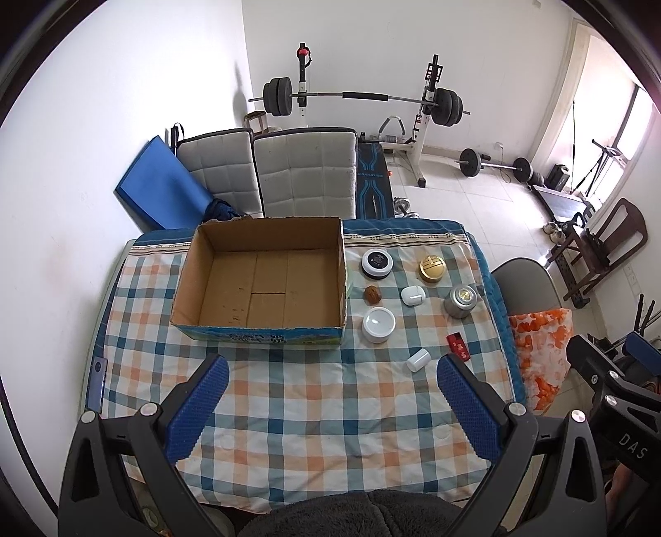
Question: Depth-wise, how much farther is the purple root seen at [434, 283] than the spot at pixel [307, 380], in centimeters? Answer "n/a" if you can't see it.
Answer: n/a

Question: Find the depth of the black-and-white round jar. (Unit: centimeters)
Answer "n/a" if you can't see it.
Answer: 57.9

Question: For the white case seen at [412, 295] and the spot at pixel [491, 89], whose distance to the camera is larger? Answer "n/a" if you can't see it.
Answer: spot at pixel [491, 89]

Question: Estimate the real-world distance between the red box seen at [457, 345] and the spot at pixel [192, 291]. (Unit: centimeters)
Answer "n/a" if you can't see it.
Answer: 58.5

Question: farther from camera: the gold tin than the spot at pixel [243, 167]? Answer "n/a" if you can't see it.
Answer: No.

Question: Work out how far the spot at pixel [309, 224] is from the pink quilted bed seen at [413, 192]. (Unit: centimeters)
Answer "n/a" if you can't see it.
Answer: n/a

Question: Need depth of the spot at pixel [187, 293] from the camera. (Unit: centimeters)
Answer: 47.2

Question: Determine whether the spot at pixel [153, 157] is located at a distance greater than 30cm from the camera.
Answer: Yes.

